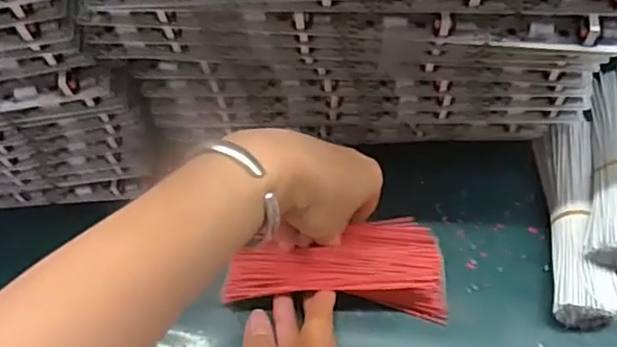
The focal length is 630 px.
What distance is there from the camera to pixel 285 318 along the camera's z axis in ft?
1.406

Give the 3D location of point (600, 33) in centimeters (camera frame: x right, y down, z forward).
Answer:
(14.8, -7.1, 31.4)

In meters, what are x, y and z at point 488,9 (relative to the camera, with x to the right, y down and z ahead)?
(0.094, -0.086, 0.323)

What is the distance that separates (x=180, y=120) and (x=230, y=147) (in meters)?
0.142

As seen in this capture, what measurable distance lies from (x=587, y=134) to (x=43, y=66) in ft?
1.221

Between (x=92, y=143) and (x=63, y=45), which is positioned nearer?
(x=63, y=45)

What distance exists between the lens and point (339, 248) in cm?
43.6

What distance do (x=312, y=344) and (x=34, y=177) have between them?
0.255m

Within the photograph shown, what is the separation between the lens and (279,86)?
424 millimetres

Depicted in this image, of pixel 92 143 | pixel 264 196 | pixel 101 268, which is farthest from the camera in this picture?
pixel 92 143

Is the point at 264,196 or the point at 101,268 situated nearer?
the point at 101,268

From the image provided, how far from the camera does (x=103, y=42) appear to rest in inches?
14.58

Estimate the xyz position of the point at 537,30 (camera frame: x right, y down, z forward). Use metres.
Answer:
(0.118, -0.074, 0.321)

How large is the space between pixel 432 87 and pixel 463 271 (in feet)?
0.448

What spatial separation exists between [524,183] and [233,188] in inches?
10.64

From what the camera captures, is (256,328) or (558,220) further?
(558,220)

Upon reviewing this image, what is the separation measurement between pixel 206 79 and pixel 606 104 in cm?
28.7

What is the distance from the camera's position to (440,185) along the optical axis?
1.600 ft

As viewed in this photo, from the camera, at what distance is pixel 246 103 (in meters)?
0.433

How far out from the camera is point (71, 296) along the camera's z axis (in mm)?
258

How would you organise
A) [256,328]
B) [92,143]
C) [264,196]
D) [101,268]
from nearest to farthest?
[101,268]
[264,196]
[256,328]
[92,143]

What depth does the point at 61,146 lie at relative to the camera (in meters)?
0.455

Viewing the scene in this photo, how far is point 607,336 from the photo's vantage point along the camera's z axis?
42.2 centimetres
